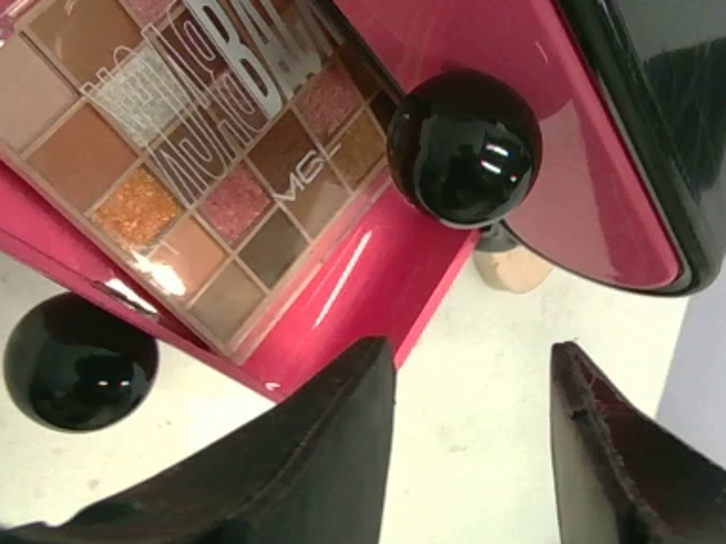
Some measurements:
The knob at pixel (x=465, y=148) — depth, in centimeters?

15.3

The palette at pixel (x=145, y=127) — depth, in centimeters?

19.4

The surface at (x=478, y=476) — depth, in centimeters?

51.1

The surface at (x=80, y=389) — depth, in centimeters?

18.0

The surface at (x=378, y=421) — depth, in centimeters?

13.1

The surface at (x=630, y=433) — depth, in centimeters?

9.3

